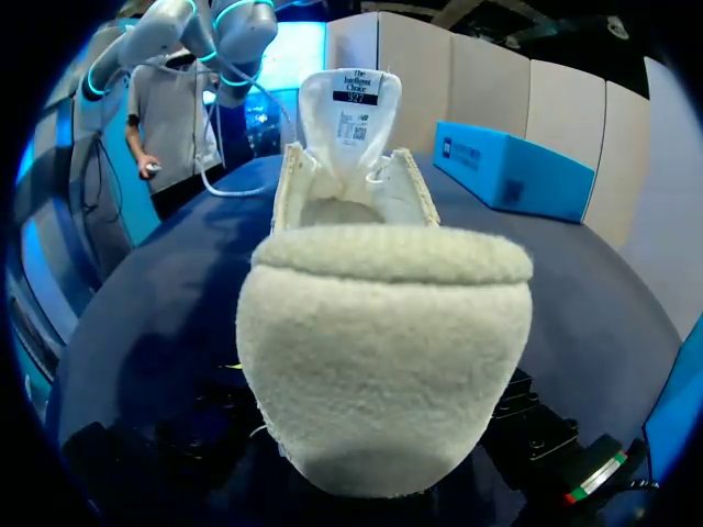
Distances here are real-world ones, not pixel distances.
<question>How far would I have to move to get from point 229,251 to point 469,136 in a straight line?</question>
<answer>About 48.9 centimeters.</answer>
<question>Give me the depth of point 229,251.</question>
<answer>About 24.0 centimeters.</answer>
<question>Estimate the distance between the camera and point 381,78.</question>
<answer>About 11.2 centimeters.</answer>
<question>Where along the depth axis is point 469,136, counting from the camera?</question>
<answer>About 39.7 centimeters.</answer>
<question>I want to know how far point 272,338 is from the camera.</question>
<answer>About 3.9 centimeters.</answer>
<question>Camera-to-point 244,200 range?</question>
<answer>About 38.0 centimeters.</answer>
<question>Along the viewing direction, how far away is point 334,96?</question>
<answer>About 12.7 centimeters.</answer>
